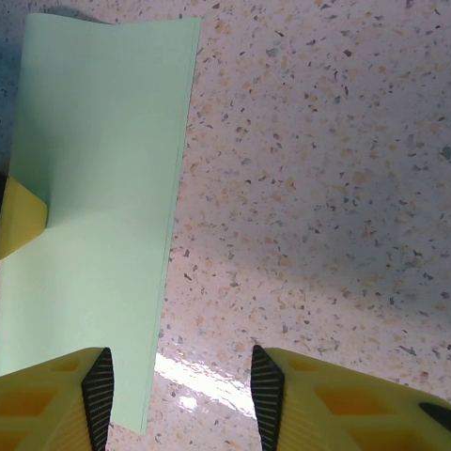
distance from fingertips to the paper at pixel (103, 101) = 5.2 inches
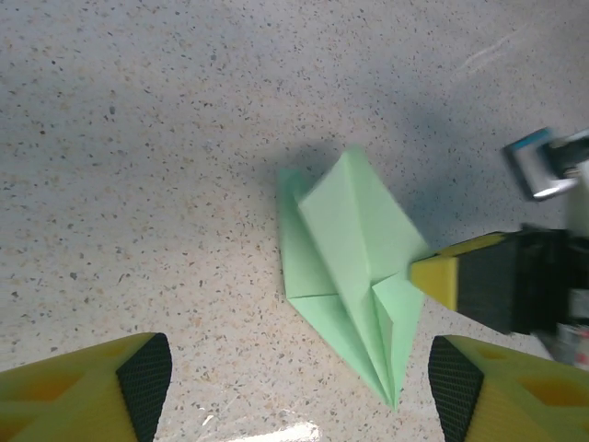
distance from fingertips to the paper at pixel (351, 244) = 6.3 inches
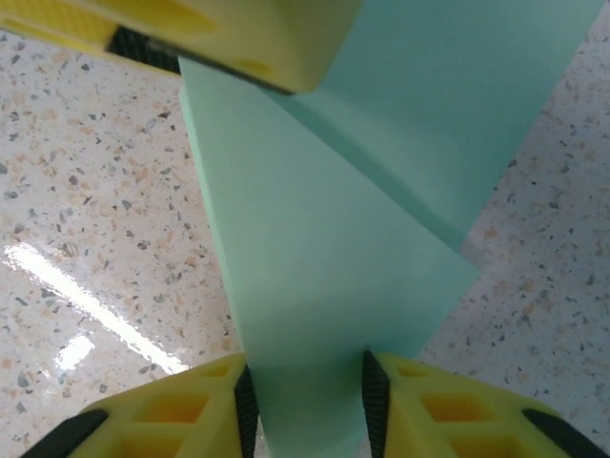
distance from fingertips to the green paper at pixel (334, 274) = 1.0 inches
